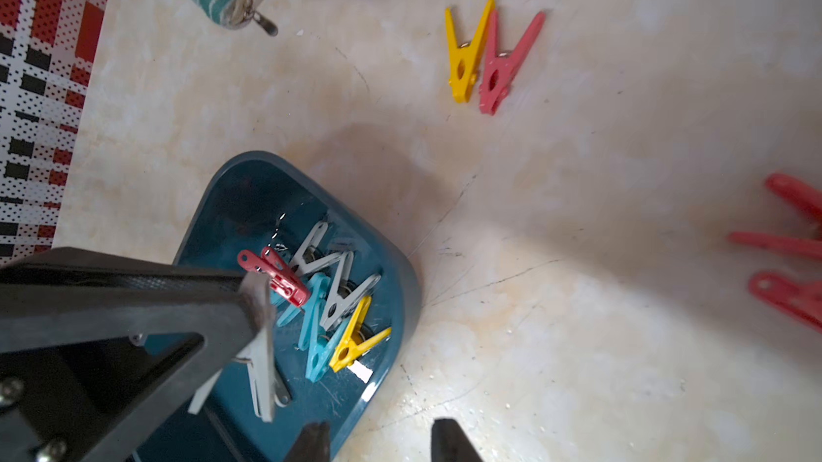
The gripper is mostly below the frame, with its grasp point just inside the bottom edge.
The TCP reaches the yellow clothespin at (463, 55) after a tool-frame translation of 4.7 centimeters to the right, 10.1 centimeters up and 17.1 centimeters forward.
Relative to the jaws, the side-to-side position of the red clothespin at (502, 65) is 6.8 centimeters to the right.
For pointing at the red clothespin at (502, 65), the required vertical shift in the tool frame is up.
